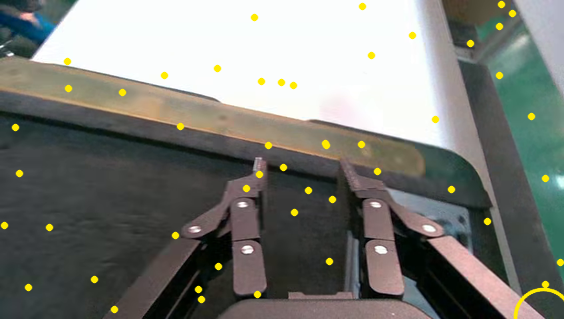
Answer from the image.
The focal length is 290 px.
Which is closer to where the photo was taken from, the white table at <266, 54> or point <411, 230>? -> Point <411, 230>
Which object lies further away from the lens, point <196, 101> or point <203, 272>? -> Point <196, 101>
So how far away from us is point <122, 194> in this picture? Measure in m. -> About 0.238 m
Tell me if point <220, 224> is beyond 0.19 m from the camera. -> No
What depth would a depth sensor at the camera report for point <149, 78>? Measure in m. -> About 0.335 m
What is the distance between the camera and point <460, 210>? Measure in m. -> About 0.298 m
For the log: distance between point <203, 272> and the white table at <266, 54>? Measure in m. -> About 0.341 m
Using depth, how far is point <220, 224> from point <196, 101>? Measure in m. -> About 0.219 m
